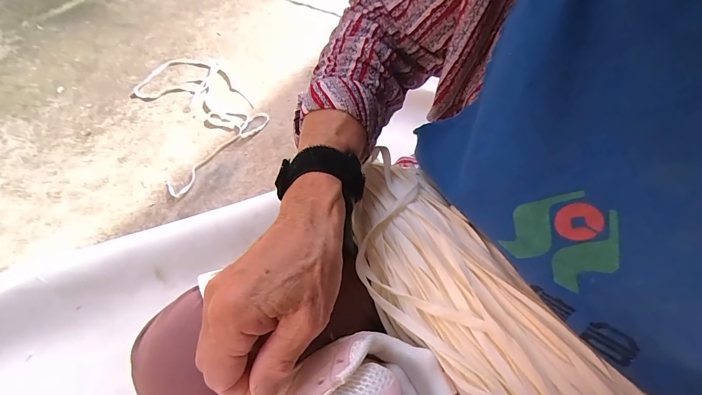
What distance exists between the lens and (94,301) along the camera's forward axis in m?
0.689

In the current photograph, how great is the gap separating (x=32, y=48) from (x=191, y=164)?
3.428ft

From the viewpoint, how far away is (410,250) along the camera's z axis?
0.925 feet

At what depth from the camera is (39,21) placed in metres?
1.515

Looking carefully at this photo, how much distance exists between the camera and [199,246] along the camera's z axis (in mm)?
726

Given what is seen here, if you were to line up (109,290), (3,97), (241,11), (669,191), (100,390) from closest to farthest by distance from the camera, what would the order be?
(669,191)
(100,390)
(109,290)
(3,97)
(241,11)

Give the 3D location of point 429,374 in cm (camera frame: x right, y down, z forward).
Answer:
(5.6, 12.7, 25.2)

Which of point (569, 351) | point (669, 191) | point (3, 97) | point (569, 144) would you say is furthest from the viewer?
point (3, 97)

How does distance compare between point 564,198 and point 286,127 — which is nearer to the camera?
point 564,198

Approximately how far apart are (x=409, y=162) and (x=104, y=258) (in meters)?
0.653

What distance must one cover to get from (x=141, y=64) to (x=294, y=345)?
4.530 feet

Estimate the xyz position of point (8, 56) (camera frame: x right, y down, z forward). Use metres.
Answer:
(-1.291, -0.531, 1.328)

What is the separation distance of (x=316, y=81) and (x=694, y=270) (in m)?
0.255

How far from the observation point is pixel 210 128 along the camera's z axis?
40.34 inches

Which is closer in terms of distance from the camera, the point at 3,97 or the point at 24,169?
the point at 24,169

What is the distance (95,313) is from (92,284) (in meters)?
0.056

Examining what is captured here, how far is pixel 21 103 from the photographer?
1134 millimetres

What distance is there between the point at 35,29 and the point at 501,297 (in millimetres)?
2039

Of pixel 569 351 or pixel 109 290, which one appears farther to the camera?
pixel 109 290

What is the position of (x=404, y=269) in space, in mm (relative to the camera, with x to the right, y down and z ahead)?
(42, 57, 279)

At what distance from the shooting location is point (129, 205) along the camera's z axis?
0.861m

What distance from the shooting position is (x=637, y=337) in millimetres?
219

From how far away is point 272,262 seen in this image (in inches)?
7.70
